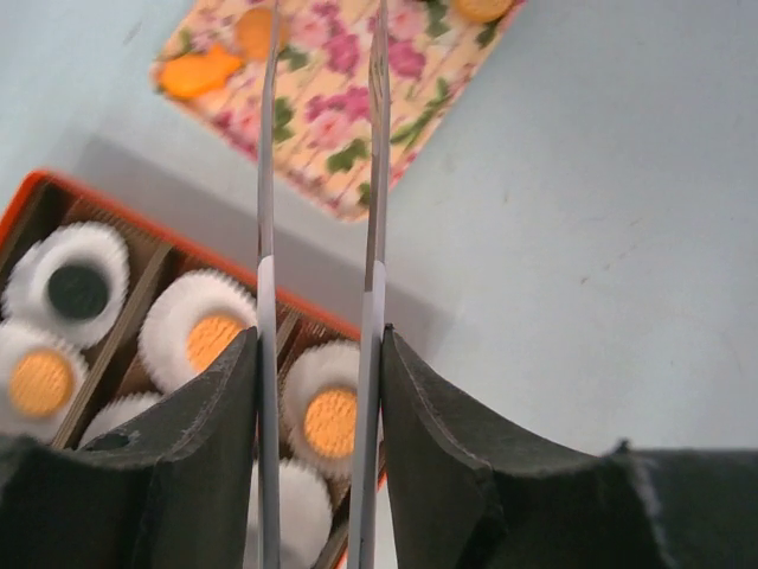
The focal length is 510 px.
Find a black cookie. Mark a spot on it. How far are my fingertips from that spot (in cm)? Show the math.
Where the fingertips would meet: pixel (320, 342), depth: about 14.9 cm
Black cookie: pixel (76, 285), depth: about 39.4 cm
Forward = object depth - fingertip depth = 39.4 - 14.9 = 24.5 cm
Right of the fingertips: about -19.2 cm
Down from the fingertips: about -1.7 cm
Straight-line distance = sqrt(forward^2 + right^2 + down^2) = sqrt(24.5^2 + (-19.2)^2 + (-1.7)^2) = 31.2 cm
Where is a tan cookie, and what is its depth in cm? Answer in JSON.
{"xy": [254, 24], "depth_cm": 40.1}
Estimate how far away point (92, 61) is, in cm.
41.7
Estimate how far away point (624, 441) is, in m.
0.386
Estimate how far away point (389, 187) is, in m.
0.388
